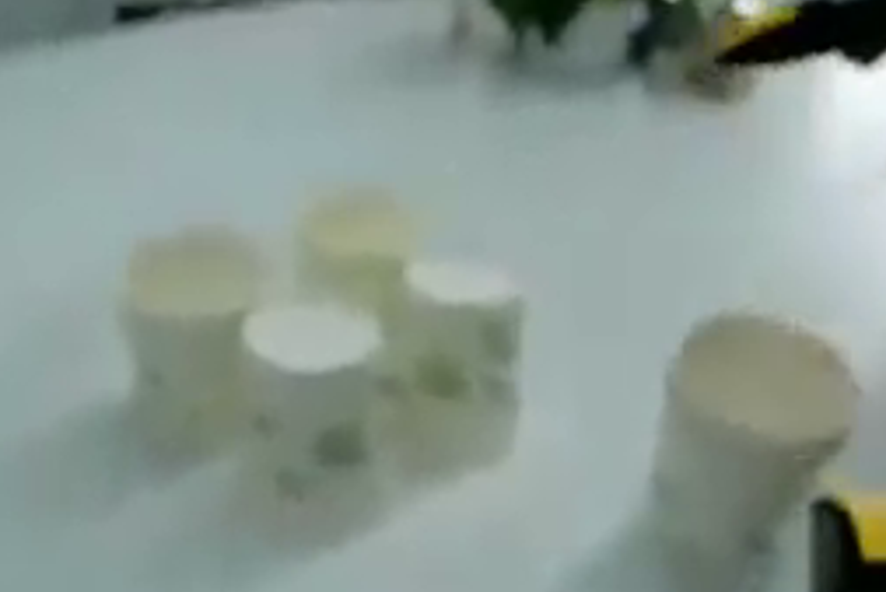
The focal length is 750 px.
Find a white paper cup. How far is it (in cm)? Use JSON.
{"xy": [194, 281], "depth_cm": 29.7}
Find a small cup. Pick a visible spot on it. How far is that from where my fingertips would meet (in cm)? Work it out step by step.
Where the fingertips would meet: at (349, 483), depth ≈ 12.4 cm
Small cup: at (355, 236), depth ≈ 33.7 cm
Forward = object depth - fingertip depth = 33.7 - 12.4 = 21.3 cm
Right of the fingertips ≈ -0.1 cm
Down from the fingertips ≈ -3.2 cm
Distance = √(forward² + right² + down²) = √(21.3² + (-0.1)² + (-3.2)²) = 21.5 cm
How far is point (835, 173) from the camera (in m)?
0.649
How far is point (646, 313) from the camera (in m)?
0.425
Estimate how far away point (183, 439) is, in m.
0.313
